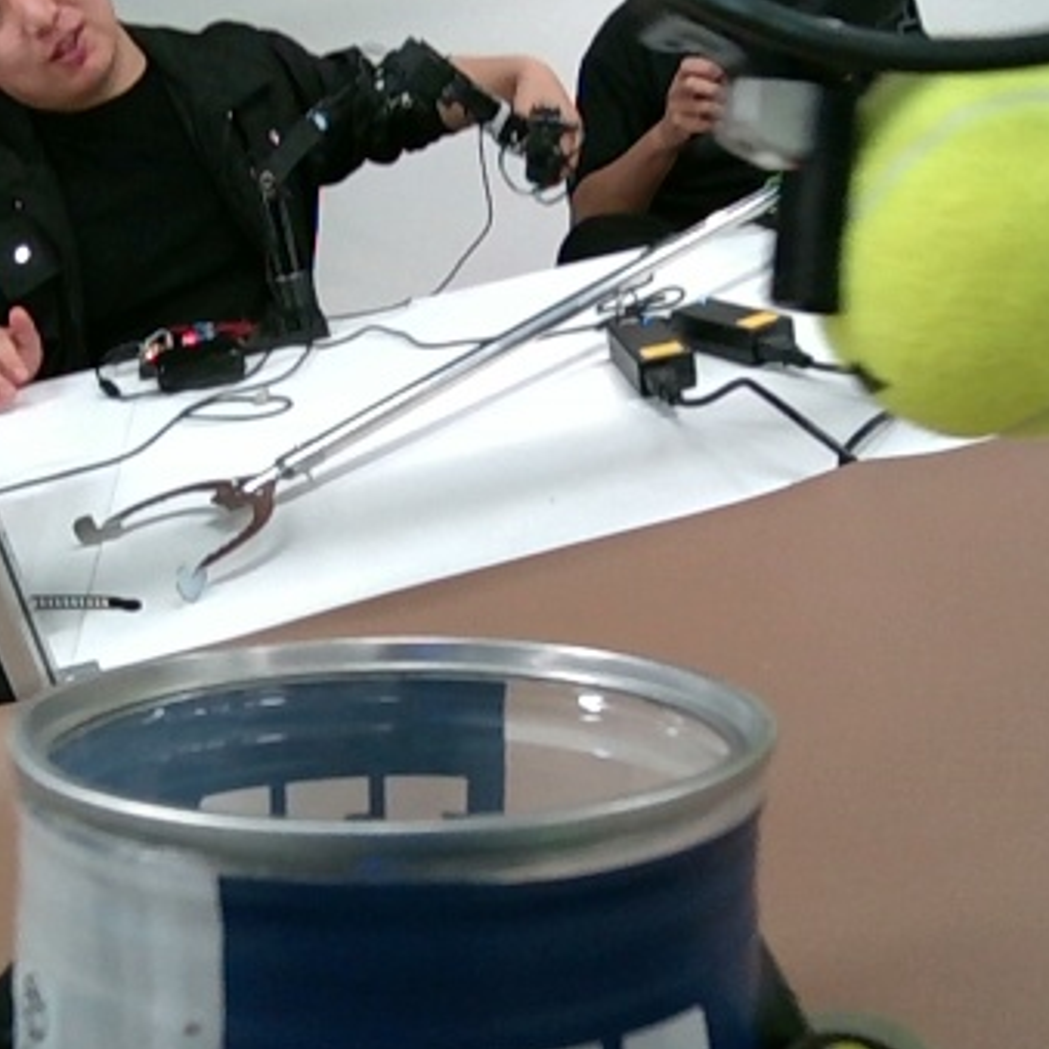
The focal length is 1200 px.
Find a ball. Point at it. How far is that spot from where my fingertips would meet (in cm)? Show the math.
Where the fingertips would meet: pixel (413, 982), depth ~ 16.4 cm
Ball: pixel (1028, 242), depth ~ 21.6 cm
Ahead = object depth - fingertip depth = 21.6 - 16.4 = 5.2 cm
Right of the fingertips ~ 10.8 cm
Down from the fingertips ~ -11.4 cm
Distance = sqrt(ahead**2 + right**2 + down**2) = sqrt(5.2**2 + 10.8**2 + (-11.4)**2) = 16.5 cm
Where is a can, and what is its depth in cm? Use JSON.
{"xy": [391, 920], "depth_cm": 8.6}
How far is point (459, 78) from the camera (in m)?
1.501
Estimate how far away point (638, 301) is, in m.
1.093
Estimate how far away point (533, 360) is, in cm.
102.3
